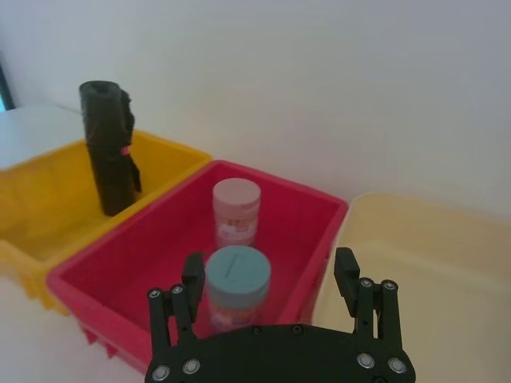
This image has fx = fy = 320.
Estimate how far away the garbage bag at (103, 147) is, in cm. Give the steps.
Real span ~ 4.7 cm
Endpoints: (88, 150), (131, 144)
Span in pixels = sqrt((131 - 88)**2 + (150 - 144)**2) = 43 px
Distance = focal length * real span / span in pixels = 320 * 4.7 / 43 = 35.0 cm
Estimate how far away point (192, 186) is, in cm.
36.2
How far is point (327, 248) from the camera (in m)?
0.285
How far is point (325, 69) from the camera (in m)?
0.387
